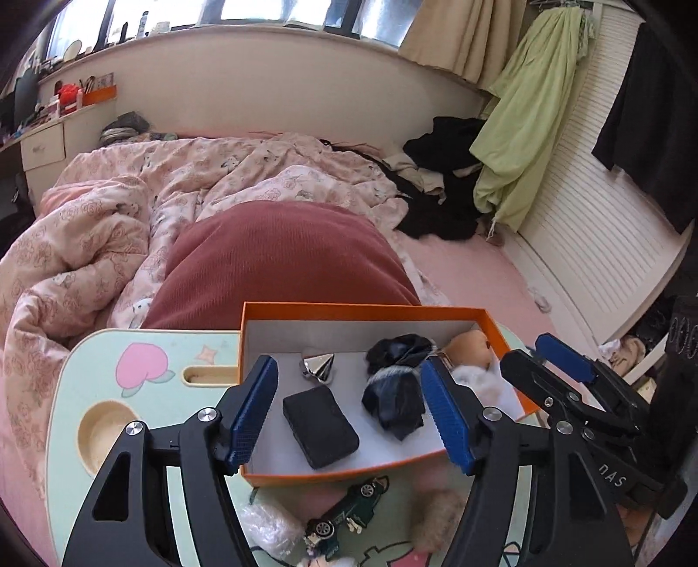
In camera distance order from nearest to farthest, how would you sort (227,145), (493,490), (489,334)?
(493,490) < (489,334) < (227,145)

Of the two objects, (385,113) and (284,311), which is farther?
(385,113)

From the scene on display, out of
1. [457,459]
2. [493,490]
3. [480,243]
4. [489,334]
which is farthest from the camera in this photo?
[480,243]

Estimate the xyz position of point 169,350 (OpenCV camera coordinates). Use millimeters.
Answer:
(-165, 51, 207)

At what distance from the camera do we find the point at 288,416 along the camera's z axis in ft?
0.58

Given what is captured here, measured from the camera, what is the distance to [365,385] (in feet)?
0.77

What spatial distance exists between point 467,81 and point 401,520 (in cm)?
142.6

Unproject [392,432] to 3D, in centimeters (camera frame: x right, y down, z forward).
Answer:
(3.7, 11.2, 19.9)

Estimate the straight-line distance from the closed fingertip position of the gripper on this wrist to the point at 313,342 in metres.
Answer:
0.11

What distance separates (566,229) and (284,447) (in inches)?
39.92

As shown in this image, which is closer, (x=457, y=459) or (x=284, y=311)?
(x=457, y=459)

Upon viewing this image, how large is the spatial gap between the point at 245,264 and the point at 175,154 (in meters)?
0.58

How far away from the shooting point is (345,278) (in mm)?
291

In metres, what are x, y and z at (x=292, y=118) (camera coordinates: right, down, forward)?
(-0.247, -0.792, 1.007)

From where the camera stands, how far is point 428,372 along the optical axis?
103 mm

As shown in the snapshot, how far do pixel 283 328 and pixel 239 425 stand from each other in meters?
0.14

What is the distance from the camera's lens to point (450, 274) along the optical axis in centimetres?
72.5

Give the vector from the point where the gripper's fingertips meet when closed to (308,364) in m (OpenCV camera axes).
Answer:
(-0.033, 0.023, 0.088)

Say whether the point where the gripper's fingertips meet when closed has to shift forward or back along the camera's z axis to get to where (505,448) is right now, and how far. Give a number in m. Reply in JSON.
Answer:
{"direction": "back", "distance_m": 0.075}

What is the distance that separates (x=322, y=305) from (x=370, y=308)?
0.04 meters

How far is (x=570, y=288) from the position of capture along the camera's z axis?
67.5 centimetres

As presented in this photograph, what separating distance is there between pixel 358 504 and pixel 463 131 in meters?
1.27

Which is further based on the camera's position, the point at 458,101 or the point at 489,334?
the point at 458,101

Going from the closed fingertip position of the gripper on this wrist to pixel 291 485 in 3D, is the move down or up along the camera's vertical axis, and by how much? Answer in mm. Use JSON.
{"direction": "down", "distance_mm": 100}

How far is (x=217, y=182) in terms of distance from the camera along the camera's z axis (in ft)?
2.04

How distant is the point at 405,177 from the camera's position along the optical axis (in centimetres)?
106.0

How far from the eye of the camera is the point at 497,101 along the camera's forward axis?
0.83 meters
